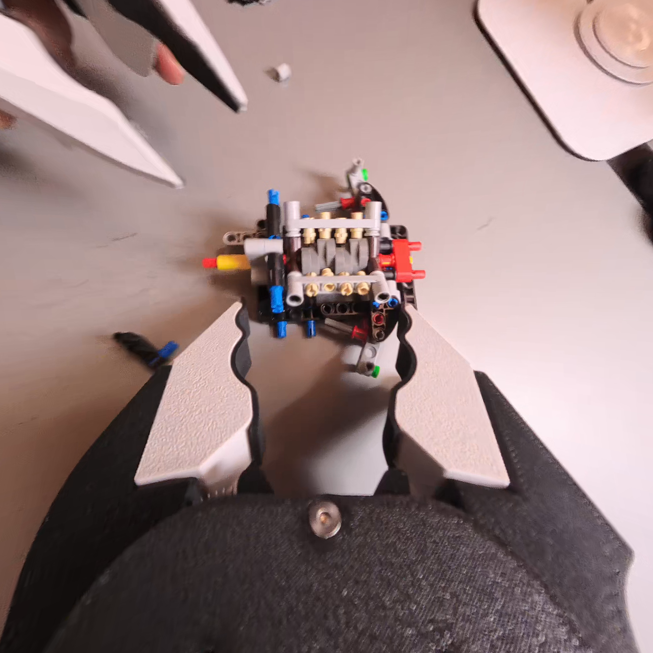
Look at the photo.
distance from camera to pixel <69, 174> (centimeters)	15.4
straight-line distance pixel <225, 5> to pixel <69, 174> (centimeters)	16.0
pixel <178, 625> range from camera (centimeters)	3.8
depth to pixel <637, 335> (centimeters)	18.4
